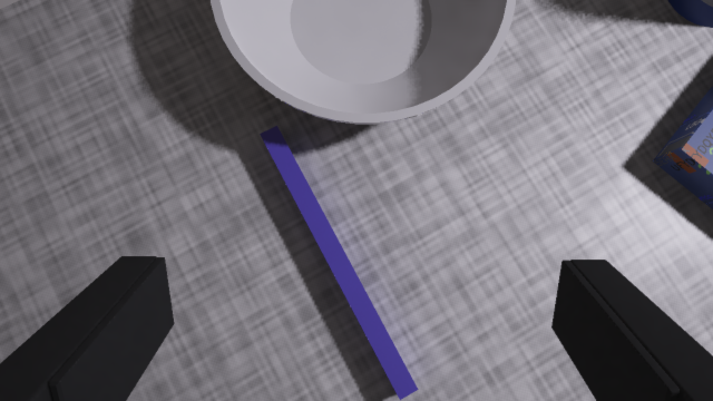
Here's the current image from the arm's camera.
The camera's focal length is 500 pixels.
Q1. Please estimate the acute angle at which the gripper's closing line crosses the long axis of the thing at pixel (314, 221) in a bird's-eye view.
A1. About 61°.

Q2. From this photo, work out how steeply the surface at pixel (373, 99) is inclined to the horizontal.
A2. About 42°.

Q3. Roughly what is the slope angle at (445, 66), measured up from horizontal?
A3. About 44°.

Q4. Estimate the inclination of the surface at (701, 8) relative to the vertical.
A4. About 0°.

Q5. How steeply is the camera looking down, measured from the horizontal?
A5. About 79°.

